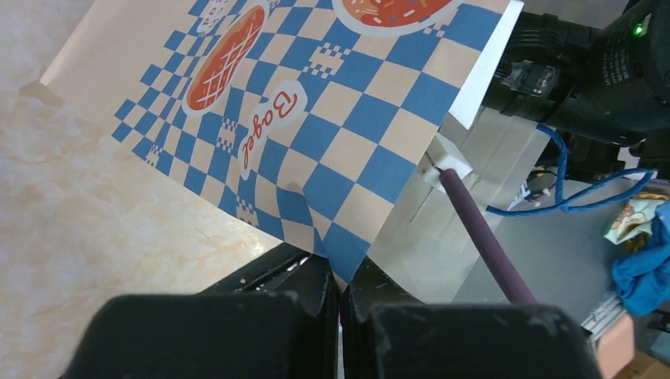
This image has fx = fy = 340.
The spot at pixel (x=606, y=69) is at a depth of 15.6 cm.
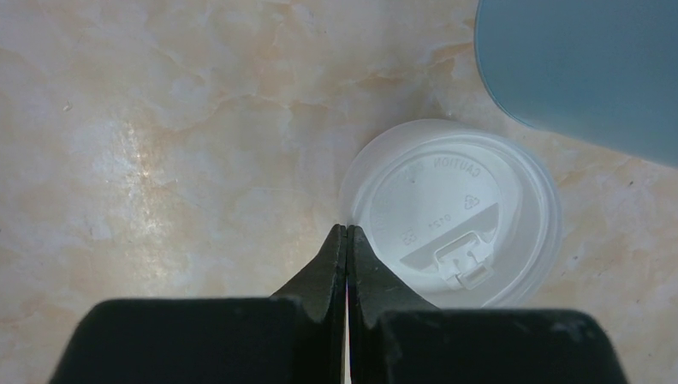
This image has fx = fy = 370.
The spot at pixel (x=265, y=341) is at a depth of 3.1 cm.
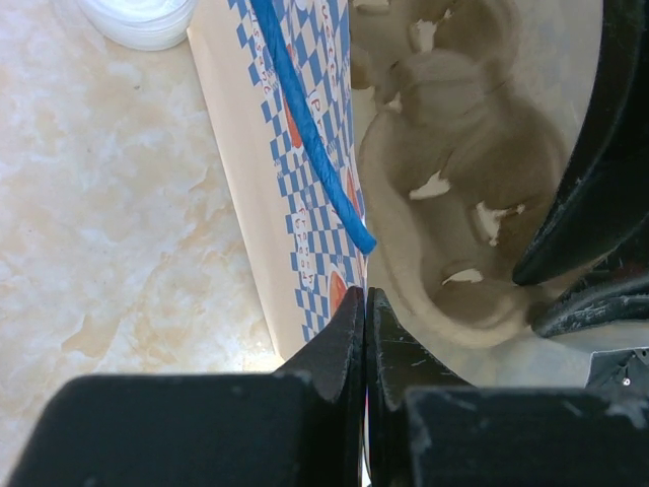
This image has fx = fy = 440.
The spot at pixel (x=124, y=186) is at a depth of 36.5 cm.
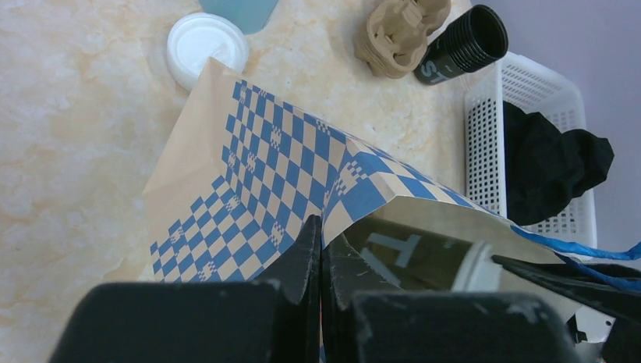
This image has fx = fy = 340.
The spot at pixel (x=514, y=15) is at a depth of 72.7 cm.
